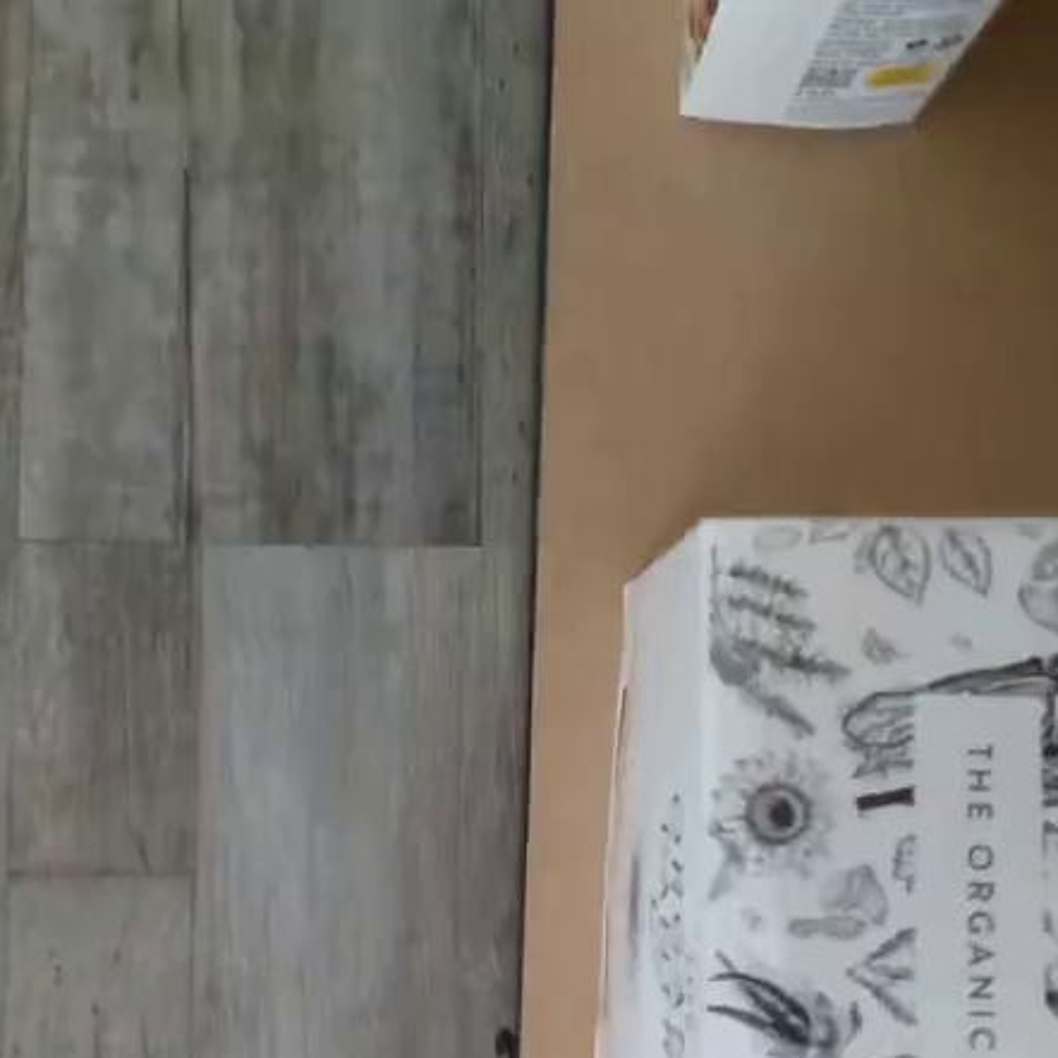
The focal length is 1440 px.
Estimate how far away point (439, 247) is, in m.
0.431
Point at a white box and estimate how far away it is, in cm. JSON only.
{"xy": [762, 61], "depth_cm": 31.6}
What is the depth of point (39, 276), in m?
0.428
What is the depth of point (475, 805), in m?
0.425
